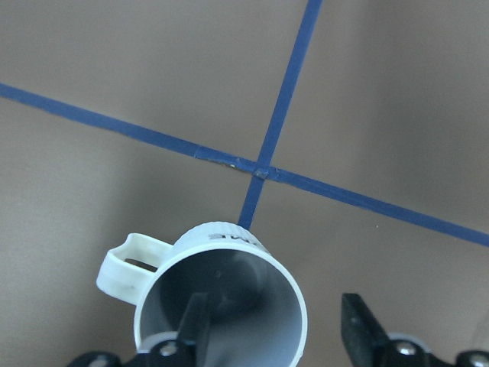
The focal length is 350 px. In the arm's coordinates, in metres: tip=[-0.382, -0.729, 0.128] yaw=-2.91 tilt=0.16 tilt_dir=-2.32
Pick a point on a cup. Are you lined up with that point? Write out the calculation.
Cup: at (218, 260)
Going straight down, the gripper lands at: (244, 257)
Error right in the picture ≈ -0.020 m
Error up in the picture ≈ -0.001 m
Picture right, in the arm's axes = (cos(yaw), sin(yaw)) = (cos(-2.91), sin(-2.91)) = (-0.973, -0.230)
Picture up, in the arm's axes = (-sin(yaw), cos(yaw)) = (0.230, -0.973)
Move = error right × picture right + error up × picture up = -0.020 × (-0.973, -0.230) + (-0.001) × (0.230, -0.973) = (0.019, 0.006) m
New position = tip + move = (-0.382, -0.729) + (0.019, 0.006) = (-0.363, -0.723) m
Distance to move = √(0.019² + 0.006²) = 0.01992 m
Lined up (within 0.02 m)? 0.01992 < 0.02, so yes
